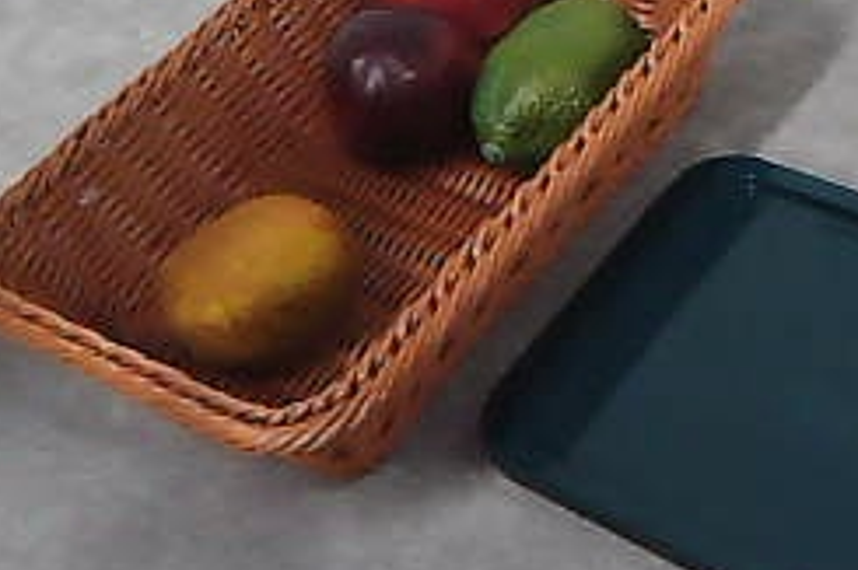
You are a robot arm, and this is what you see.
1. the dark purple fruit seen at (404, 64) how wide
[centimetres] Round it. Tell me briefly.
roughly 5 cm
